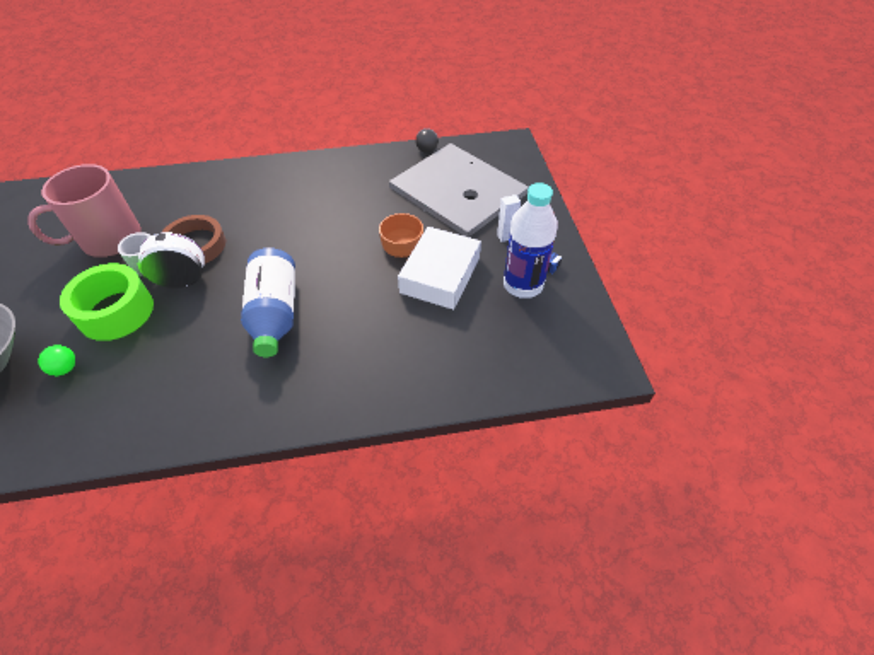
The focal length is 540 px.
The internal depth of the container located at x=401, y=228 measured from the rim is 3 centimetres.
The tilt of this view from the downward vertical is 37°.
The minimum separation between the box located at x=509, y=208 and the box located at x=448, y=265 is 5 centimetres.
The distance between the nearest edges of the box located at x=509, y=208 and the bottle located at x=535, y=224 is 6 centimetres.
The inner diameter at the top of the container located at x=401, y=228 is 7 centimetres.
